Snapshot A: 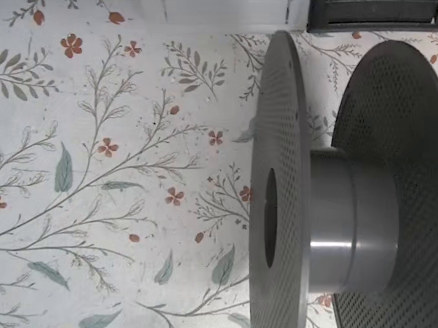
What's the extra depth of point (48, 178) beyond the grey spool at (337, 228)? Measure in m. 0.142
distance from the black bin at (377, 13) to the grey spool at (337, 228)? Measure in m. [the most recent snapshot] 0.192
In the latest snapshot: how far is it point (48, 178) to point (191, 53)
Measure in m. 0.142
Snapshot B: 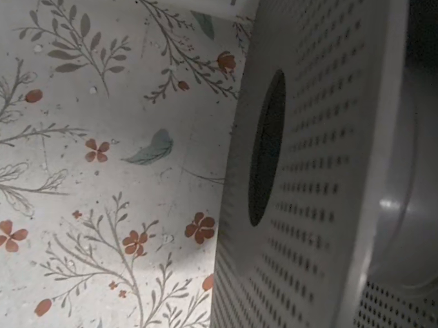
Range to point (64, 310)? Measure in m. 0.231
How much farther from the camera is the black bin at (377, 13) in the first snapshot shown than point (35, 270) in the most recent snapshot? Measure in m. 0.096
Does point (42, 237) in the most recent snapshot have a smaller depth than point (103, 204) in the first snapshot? Yes
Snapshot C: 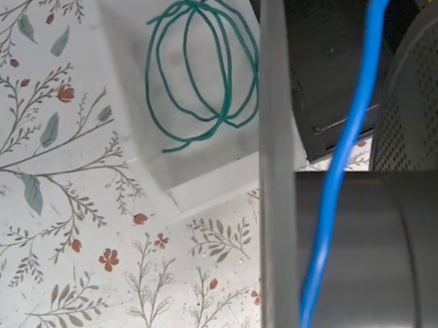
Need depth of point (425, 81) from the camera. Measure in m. 0.149
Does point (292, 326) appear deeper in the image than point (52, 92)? No
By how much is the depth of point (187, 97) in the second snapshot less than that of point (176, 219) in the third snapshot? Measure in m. 0.092
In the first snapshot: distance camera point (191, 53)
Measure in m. 0.359
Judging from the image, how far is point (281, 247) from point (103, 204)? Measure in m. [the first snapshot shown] 0.193
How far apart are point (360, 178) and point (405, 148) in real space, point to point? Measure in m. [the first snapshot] 0.027
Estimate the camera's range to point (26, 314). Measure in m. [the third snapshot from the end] 0.349
